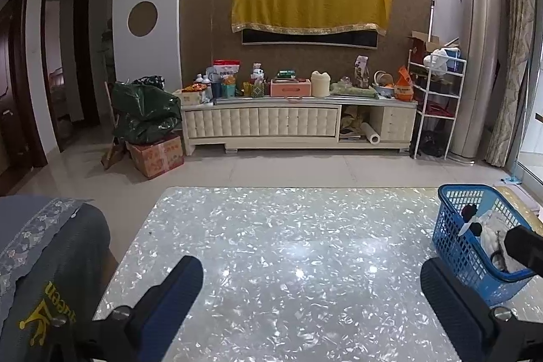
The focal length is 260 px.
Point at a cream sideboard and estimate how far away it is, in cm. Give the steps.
Pixel: (267, 122)
Opposite edges: (298, 98), (300, 148)
Apparent span = sqrt((300 - 298)^2 + (148 - 98)^2) = 50 px
Actual span ≈ 35.8 cm
Depth = focal length * actual span / apparent span = 260 * 35.8 / 50 = 186.2 cm
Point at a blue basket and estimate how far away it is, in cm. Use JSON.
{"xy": [462, 254], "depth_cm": 39.4}
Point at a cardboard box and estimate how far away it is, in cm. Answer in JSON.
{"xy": [157, 159], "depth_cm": 149.4}
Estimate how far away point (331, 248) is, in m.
0.528
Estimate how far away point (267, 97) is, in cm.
164.6
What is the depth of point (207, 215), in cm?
59.5
